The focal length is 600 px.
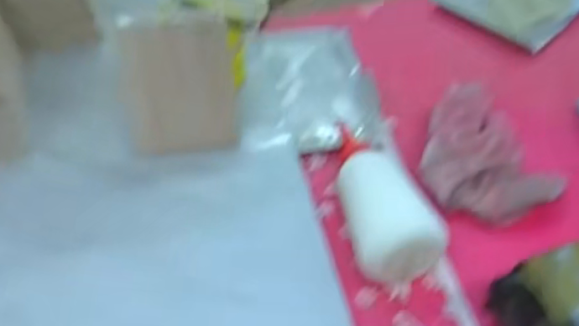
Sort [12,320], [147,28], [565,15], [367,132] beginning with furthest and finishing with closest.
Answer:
1. [565,15]
2. [367,132]
3. [147,28]
4. [12,320]

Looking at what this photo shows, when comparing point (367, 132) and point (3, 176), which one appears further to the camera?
point (367, 132)

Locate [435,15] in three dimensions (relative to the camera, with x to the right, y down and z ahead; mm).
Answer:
(161, -162, 655)

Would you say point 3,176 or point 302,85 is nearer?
point 3,176

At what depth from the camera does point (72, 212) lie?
484 millimetres

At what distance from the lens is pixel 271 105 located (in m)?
0.563

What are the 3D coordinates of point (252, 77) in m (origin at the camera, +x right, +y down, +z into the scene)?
(-0.036, -0.083, 0.584)

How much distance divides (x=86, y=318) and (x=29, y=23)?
0.284m

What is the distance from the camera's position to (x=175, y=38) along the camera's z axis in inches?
19.03

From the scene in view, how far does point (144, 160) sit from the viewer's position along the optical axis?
0.515 m

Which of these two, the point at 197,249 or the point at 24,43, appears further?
the point at 24,43

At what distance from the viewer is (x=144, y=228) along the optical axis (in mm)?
483

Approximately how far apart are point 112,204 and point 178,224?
5.9 cm

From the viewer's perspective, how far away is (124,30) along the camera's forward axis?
47.4 centimetres

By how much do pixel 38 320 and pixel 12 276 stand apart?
0.041 metres

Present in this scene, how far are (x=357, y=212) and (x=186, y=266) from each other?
0.139 meters

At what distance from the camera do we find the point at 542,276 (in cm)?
39.2

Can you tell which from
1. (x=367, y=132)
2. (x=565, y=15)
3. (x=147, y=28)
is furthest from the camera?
(x=565, y=15)

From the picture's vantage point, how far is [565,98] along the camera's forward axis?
570 millimetres

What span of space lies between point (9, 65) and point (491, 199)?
0.420 meters

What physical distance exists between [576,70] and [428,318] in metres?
0.310

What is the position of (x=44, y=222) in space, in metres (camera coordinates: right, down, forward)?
(-0.195, 0.047, 0.477)

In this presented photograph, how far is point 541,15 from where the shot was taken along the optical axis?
24.20 inches
